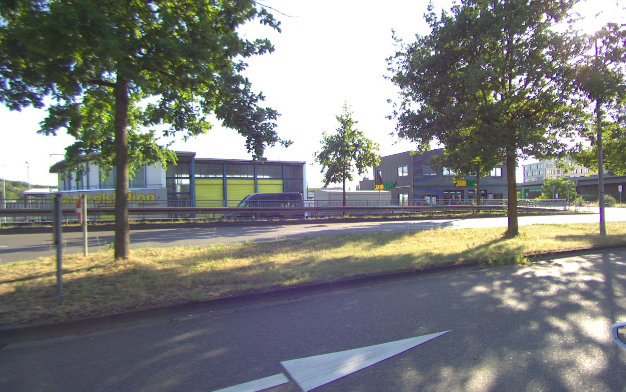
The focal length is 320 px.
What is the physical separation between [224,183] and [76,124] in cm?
2618

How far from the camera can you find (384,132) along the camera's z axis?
477 inches

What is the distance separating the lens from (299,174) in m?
35.5

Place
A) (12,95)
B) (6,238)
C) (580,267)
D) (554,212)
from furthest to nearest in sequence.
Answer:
1. (554,212)
2. (6,238)
3. (580,267)
4. (12,95)

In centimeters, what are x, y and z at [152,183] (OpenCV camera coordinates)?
(-1372, -119, 2697)

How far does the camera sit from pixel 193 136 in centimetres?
822

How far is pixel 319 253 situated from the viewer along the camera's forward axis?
7717mm

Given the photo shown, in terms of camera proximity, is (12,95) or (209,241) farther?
(209,241)

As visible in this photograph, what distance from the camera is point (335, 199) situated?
2450cm

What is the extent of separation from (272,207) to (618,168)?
693 inches

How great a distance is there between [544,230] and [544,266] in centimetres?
707

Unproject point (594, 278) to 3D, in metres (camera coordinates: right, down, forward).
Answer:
(5.27, 1.45, 6.06)

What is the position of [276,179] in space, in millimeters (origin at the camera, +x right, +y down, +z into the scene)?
(-4067, -1886, 34009)

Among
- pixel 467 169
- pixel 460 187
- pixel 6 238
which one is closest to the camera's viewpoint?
pixel 6 238

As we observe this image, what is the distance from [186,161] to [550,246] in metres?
28.3

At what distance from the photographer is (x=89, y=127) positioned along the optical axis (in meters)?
6.70

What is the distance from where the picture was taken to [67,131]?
5.64 m

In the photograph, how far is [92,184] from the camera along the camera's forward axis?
26399mm

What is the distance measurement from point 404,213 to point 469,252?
15447mm

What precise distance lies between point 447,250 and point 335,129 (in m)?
14.3

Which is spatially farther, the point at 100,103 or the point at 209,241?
the point at 209,241

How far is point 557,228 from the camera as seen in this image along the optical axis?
13925mm

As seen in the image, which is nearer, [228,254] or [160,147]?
[228,254]
